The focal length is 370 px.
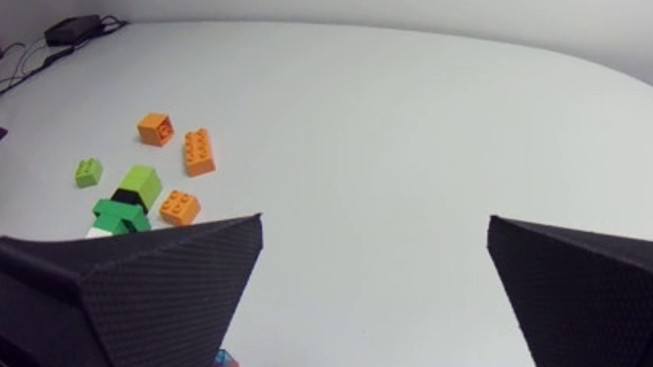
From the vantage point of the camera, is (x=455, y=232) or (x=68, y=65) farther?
(x=68, y=65)

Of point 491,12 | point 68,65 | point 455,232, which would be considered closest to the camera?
point 455,232

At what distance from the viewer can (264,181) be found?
1.307 ft

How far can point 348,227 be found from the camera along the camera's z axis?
0.344 meters

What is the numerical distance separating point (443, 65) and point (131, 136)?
1.669 feet

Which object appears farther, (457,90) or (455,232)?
(457,90)

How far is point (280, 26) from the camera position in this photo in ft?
2.430

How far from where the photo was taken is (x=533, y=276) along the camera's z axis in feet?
0.267

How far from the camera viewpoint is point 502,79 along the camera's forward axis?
0.516 meters

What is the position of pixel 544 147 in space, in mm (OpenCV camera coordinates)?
(267, -38, 393)

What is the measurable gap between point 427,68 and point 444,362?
45.7cm

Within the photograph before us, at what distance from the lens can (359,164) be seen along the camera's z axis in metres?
0.405

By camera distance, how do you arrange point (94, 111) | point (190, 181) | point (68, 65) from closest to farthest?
point (190, 181)
point (94, 111)
point (68, 65)

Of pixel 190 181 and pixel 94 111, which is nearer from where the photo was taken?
pixel 190 181

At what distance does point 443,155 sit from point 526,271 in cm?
33.4

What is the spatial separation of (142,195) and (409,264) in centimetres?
28.2

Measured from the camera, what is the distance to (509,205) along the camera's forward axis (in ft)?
1.110

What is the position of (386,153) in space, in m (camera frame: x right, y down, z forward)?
(0.069, -0.034, 0.414)

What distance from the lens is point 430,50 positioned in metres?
0.604

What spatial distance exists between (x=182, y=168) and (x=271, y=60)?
28.8 cm

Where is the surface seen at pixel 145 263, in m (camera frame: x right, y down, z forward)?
(-0.033, 0.015, 0.061)

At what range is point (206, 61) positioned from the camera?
64.1 centimetres

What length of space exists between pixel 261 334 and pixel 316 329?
1.72 inches
